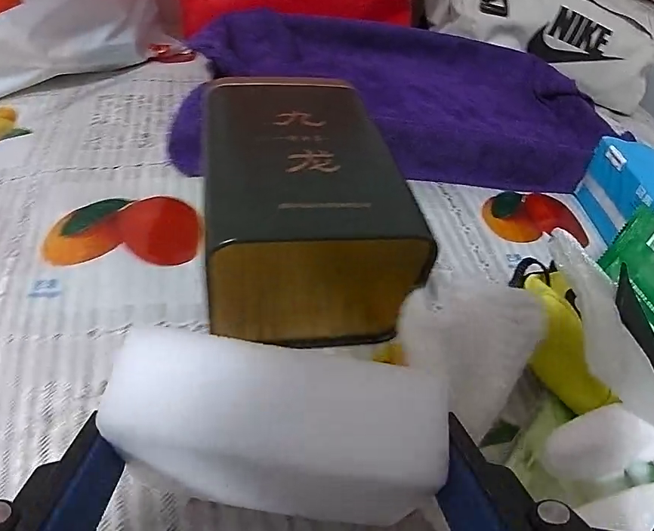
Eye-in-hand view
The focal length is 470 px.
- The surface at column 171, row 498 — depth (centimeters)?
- Approximately 14 centimeters
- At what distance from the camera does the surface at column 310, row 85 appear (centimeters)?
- Approximately 22 centimeters
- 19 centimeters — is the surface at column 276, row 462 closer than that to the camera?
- Yep
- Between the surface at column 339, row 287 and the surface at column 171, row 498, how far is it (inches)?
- Approximately 4 inches
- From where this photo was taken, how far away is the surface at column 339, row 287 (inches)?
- Approximately 6 inches
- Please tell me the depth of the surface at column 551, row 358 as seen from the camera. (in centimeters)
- Approximately 16 centimeters
